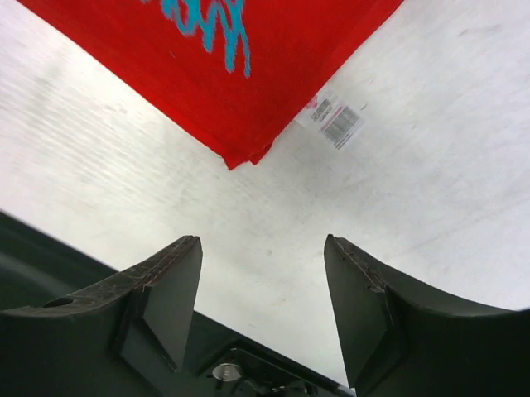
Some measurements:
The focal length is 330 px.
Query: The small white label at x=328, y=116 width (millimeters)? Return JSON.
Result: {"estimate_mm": 25}
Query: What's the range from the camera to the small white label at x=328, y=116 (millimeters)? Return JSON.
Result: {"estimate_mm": 210}
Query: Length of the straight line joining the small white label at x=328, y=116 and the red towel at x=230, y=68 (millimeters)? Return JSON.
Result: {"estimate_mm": 68}
